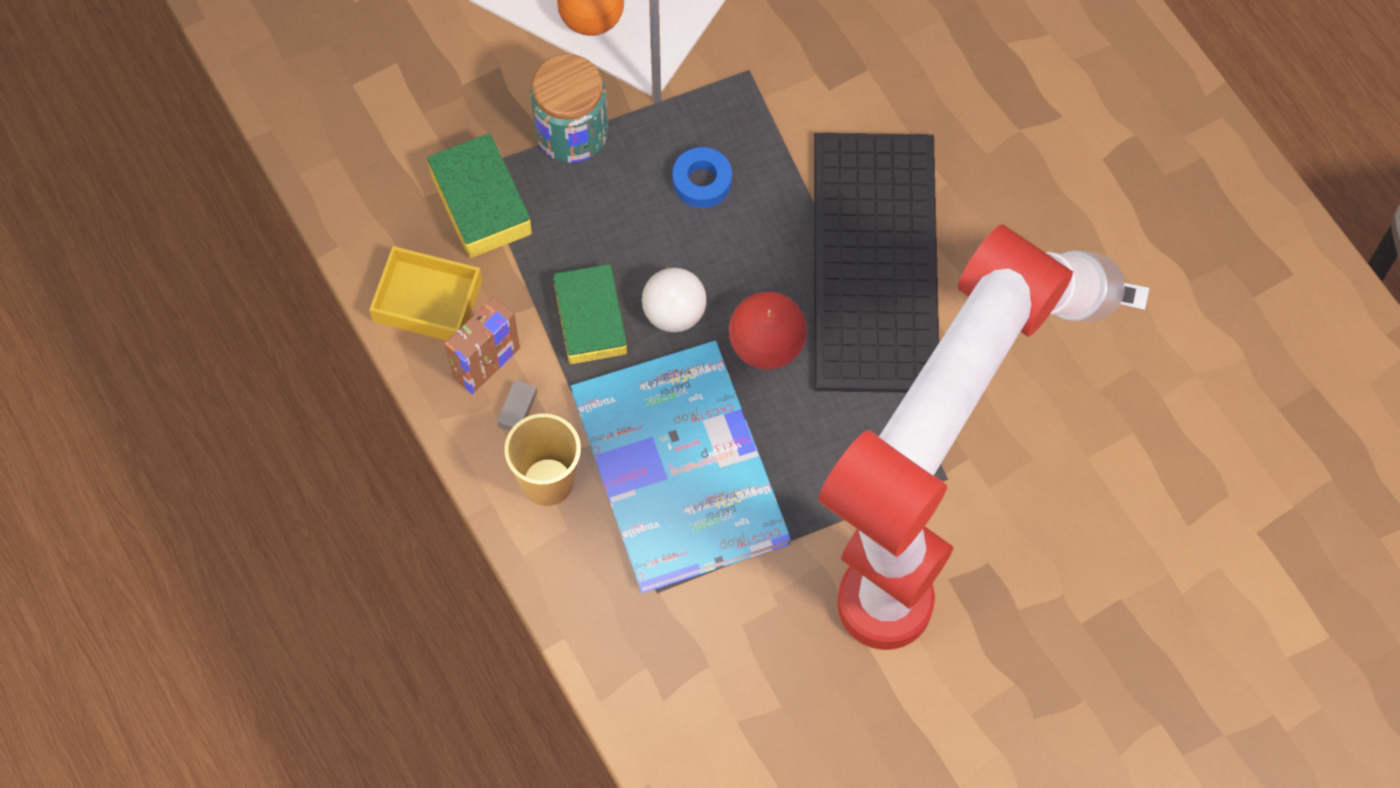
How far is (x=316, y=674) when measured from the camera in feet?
10.222

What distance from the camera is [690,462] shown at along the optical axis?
2.380 m

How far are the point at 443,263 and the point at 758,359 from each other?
35.2 centimetres

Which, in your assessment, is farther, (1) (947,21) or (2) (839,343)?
(1) (947,21)

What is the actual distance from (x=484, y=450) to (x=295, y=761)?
2.780 ft

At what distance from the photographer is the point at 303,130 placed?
255.1 centimetres

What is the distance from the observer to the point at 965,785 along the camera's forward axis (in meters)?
2.269

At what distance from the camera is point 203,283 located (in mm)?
3341

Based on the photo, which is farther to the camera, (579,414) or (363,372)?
(363,372)

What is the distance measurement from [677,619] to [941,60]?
708 millimetres

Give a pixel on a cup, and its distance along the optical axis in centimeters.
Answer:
[543, 457], 239.1 centimeters

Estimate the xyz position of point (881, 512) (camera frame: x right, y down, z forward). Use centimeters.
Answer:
(14.6, 9.5, 187.8)

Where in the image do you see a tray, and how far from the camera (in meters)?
[425,294], 2.470 meters

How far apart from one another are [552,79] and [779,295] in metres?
0.333

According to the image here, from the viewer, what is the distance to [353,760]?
3070 millimetres

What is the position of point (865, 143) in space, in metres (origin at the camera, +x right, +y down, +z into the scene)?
(0.179, -0.271, 2.525)

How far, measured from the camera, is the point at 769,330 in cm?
237.7

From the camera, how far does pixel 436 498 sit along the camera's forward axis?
3214 mm

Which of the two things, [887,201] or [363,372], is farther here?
[363,372]
